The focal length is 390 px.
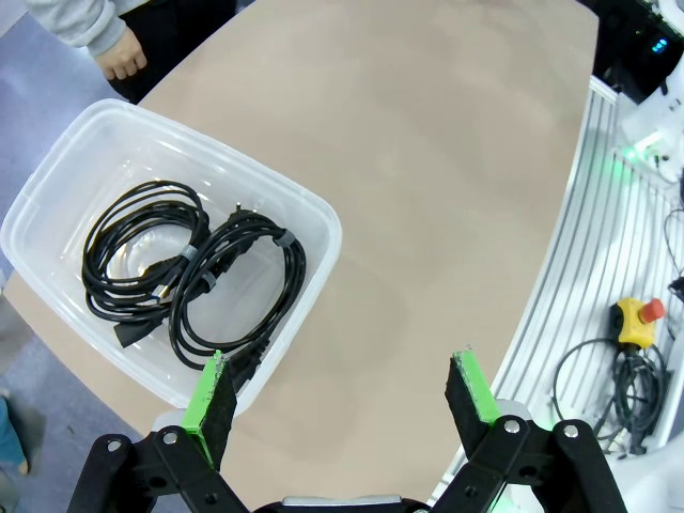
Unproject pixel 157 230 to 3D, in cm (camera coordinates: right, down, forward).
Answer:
(-21.6, -4.0, 42.3)

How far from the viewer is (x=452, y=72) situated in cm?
54.0

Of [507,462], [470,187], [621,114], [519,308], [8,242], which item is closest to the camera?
[507,462]

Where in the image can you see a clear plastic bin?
(322, 229)

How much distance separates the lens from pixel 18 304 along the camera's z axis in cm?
38.3

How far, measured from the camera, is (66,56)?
162.2 cm

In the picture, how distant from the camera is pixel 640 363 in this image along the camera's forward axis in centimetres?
54.9

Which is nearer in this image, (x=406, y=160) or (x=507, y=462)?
(x=507, y=462)

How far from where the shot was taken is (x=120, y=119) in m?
0.359

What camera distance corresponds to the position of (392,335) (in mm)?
416

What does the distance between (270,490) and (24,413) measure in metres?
1.465

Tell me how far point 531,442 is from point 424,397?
1.038 feet

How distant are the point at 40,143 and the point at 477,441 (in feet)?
7.041

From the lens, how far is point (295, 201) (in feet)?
1.099

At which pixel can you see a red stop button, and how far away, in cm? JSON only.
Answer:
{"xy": [643, 314], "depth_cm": 52.3}

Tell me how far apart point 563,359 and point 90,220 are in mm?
738

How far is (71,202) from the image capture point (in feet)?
1.242

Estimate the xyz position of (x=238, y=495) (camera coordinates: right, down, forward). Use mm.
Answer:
(-108, 245, 352)

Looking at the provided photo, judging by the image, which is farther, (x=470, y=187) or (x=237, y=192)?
(x=470, y=187)
